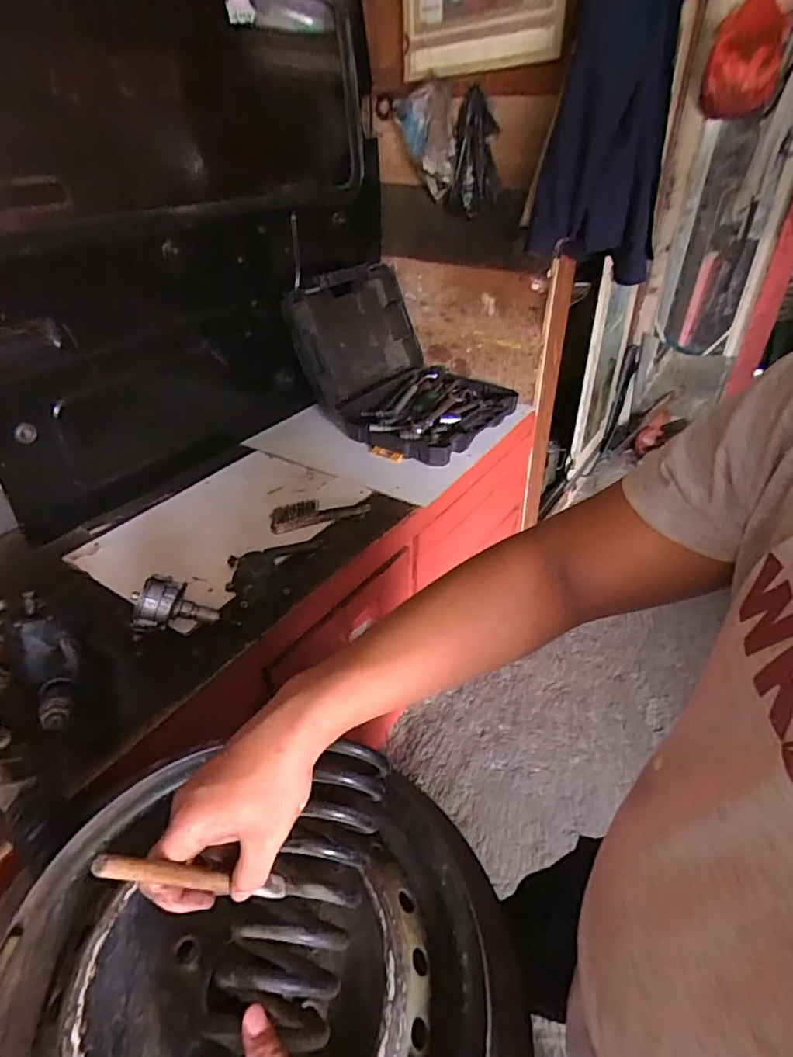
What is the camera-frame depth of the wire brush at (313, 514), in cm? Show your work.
Edges: (270, 522), (370, 500)
Actual size parallel to the image plane ≈ 21.4 cm
Apparent size = √((370 − 270)² + (522 − 500)²) = 102 px
Focal length ≈ 540 px
Depth = focal length × actual size ÷ apparent size = 540 × 21.4 ÷ 102 = 113.3 cm
